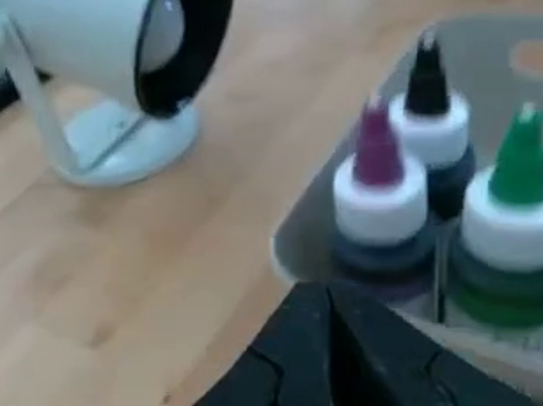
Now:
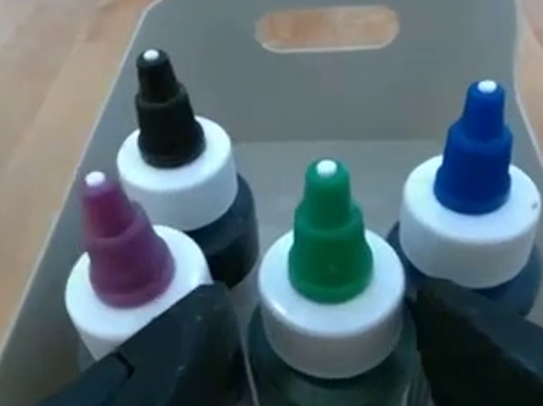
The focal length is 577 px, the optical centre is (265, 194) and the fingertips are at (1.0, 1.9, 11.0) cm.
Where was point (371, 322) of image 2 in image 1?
[537, 225]
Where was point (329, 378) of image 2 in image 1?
[500, 269]
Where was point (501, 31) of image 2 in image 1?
out of view
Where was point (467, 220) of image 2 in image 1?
out of view
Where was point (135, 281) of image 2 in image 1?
[382, 179]
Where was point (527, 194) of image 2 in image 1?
out of view
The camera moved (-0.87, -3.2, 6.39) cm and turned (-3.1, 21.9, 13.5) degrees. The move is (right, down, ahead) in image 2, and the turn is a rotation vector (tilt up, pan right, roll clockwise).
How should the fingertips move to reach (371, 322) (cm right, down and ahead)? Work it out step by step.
Match in image 1: (537, 225)
Lens distortion: small
With the camera's turn undone = (537, 225) rotated by (3.1, -21.9, -13.5) degrees = (297, 158)
Parallax in y = 158 - 322 = -164 px
Pixels from centre = 158 - 194 = -36 px
Depth = (focal length * move down - pixels from centre * move ahead) / parallax = (577 * (-3.2) - (-36) * 6.39) / (-164) = (-1846.4 - (-230.04)) / (-164) = -1616.36 / (-164) = 9.9 cm
Right of the camera = (x - centre x) * depth / focal length = (371 - 265) * 9.9 / 577 = 1.8 cm
Down from the camera = (y - centre y) * depth / focal length = (322 - 194) * 9.9 / 577 = 2.2 cm
From the fingertips = (right, down, depth) - fingertips = (1.8, 2.2, 9.9) - (1.0, 1.9, 11.0) = (0.8, 0.3, -1.1) cm
If I closed now, would that point be between the fingertips? yes
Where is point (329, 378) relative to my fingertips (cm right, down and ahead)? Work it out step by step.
Match in image 1: (500, 269)
Lens distortion: small
With the camera's turn undone = (500, 269) rotated by (3.1, -21.9, -13.5) degrees = (275, 205)
Parallax in y = 205 - 378 = -173 px
Pixels from centre = 205 - 194 = 11 px
Depth = (focal length * move down - pixels from centre * move ahead) / parallax = (577 * (-3.2) - 11 * 6.39) / (-173) = (-1846.4 - 70.29) / (-173) = -1916.69 / (-173) = 11.1 cm
Right of the camera = (x - centre x) * depth / focal length = (329 - 265) * 11.1 / 577 = 1.2 cm
Down from the camera = (y - centre y) * depth / focal length = (378 - 194) * 11.1 / 577 = 3.5 cm
From the fingertips = (right, down, depth) - fingertips = (1.2, 3.5, 11.1) - (1.0, 1.9, 11.0) = (0.2, 1.6, 0.1) cm
If I closed now, would that point be between the fingertips? maybe
